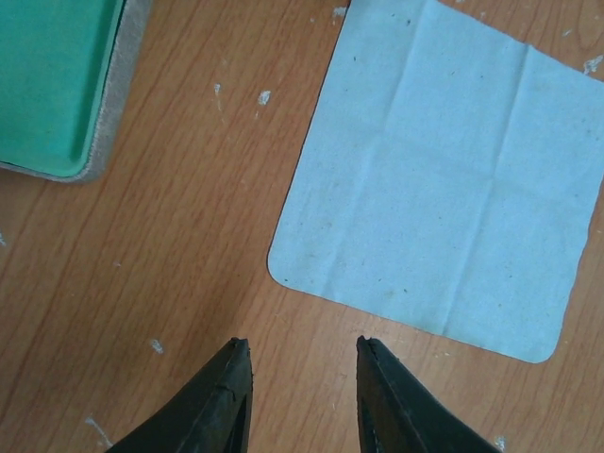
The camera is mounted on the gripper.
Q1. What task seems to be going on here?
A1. The gripper seems to be about to handle or fold the cloth.

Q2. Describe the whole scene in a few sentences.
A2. A light blue cloth with fold creases lies flat on a brown wood-grain surface that has several pale scuffs. Part of a green tray-like object with a grey rim shows in the top left corner. Two dark gripper fingers reach in from the bottom edge.

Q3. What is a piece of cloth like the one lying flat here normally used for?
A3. It is normally used for wiping or cleaning things.

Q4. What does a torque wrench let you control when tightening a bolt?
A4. It lets you control how much turning force is applied to the bolt.

Q5. I'm trying to figure out how much farther back the point at x=537, y=256 is than the point at x=82, y=411. Any idea (centimeters)? Roughly is fine. Number only.
A5. 3

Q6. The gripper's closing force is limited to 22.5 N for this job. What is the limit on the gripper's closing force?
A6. The closing force is limited to 22.5 N.

